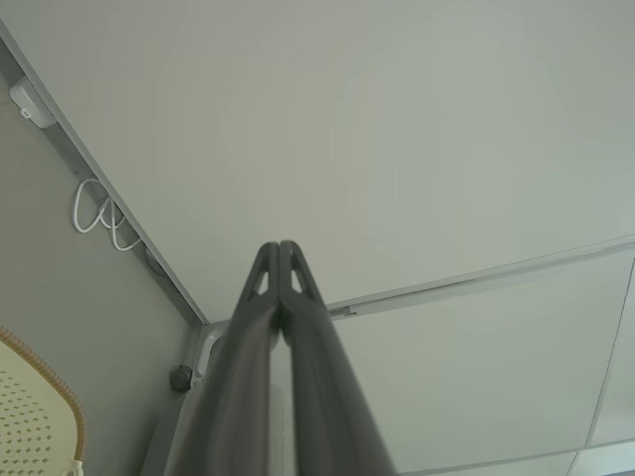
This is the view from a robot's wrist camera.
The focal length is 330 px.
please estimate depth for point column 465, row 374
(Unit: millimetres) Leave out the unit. 1144
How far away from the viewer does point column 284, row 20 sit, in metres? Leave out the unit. 0.528
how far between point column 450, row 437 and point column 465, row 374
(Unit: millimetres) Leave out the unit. 451
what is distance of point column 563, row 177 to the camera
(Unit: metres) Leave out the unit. 0.733
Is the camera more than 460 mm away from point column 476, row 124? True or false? True
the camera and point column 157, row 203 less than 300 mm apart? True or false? False
